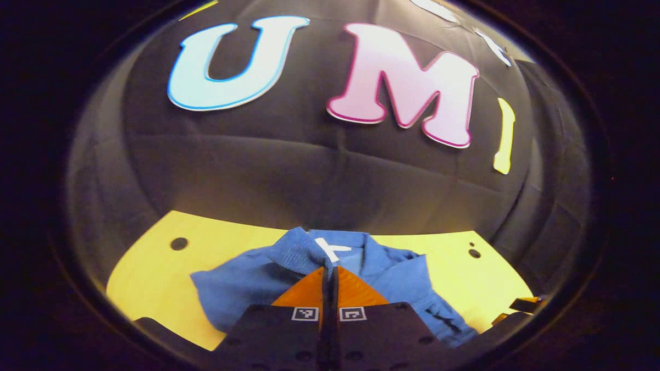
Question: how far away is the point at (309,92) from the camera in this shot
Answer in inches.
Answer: 11.1in

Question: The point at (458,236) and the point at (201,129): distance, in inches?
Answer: 32.9in

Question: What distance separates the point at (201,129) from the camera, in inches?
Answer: 11.3in

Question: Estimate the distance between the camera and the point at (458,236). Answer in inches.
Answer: 19.1in

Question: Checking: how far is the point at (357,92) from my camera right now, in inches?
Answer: 11.3in

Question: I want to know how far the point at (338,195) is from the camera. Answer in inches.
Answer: 15.0in

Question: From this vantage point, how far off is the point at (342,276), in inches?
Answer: 4.6in

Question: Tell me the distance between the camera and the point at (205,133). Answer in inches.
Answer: 11.6in

